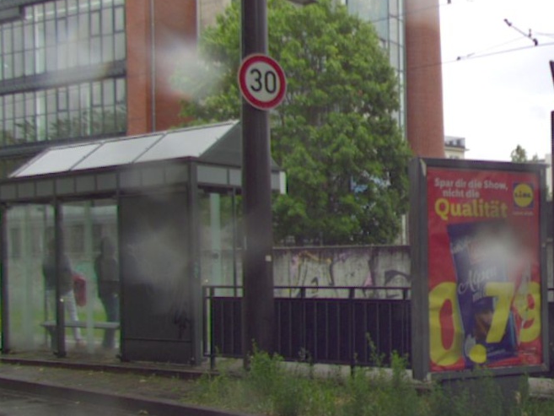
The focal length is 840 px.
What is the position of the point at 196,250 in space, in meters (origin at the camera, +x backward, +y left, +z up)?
(-10.89, 0.97, -0.52)

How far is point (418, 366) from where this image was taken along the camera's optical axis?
6964mm

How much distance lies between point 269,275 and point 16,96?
26.6m

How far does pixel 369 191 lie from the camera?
33070mm

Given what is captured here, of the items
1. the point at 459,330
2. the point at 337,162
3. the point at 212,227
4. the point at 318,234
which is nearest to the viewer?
the point at 459,330

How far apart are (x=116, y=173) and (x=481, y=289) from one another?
6193 mm

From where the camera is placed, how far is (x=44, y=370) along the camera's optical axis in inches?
484

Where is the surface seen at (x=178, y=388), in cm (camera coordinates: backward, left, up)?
(-1017, 112, -206)

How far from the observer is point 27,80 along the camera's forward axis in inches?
1761

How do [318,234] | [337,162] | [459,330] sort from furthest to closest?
[318,234] > [337,162] > [459,330]

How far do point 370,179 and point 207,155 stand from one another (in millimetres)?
25271

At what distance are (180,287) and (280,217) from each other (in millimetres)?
20631

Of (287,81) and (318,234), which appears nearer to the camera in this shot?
(287,81)

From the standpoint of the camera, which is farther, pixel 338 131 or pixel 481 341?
pixel 338 131

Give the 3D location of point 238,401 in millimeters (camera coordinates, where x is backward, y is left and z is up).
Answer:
(-8674, 378, -1908)

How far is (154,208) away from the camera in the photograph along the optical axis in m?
11.3

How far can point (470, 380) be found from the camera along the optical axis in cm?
697

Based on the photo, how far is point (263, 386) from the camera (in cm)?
876

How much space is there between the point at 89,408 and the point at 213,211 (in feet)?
9.06

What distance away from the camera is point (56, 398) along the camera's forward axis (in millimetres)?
10793

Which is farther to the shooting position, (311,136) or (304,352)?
(311,136)

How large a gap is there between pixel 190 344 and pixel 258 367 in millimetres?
2291

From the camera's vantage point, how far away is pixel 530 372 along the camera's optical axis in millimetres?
6451
